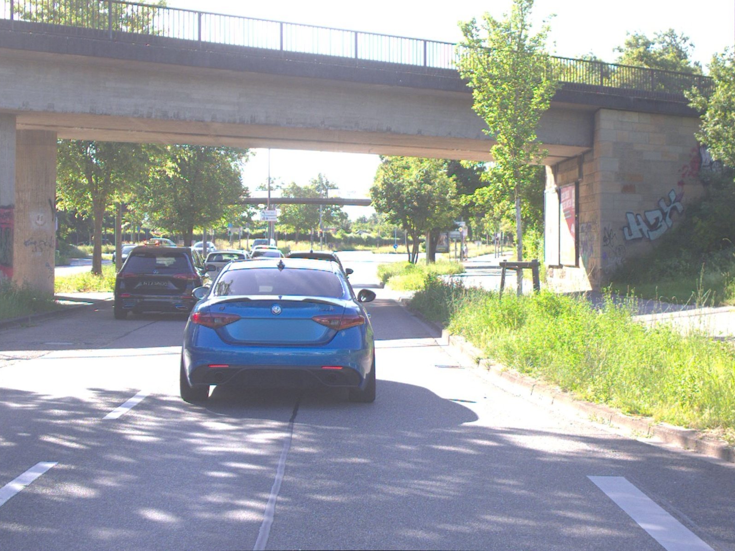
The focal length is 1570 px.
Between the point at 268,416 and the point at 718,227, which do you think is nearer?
the point at 268,416

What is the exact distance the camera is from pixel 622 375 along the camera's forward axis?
591 inches

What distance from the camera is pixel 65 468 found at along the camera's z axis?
1059 cm

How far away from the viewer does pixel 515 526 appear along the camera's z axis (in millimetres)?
8815

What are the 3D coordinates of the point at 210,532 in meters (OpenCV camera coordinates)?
(-0.84, 1.36, 8.37)

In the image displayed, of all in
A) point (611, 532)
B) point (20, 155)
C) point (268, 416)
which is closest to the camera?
point (611, 532)

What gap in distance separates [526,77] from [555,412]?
12.6 meters

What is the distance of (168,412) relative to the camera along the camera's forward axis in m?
14.4

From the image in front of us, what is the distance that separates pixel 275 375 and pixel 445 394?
368 cm

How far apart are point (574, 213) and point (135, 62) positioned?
2348 centimetres

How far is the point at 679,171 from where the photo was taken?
49450mm

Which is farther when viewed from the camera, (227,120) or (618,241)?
(618,241)

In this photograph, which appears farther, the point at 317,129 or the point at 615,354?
the point at 317,129

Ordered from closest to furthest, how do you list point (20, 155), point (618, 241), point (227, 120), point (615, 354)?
point (615, 354), point (20, 155), point (227, 120), point (618, 241)

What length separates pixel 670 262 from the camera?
45242 millimetres

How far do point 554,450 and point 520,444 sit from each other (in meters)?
0.36

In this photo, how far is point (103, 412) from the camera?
14286 mm

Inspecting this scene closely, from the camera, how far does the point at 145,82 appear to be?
36.8m

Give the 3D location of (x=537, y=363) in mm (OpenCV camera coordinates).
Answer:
(1982, 1018, 18372)

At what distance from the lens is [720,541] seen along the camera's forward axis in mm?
8469

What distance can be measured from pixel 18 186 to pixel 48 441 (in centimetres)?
2465

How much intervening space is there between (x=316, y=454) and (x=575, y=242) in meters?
44.6

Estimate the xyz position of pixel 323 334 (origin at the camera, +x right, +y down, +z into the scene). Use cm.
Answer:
(-40, 53, 1406)
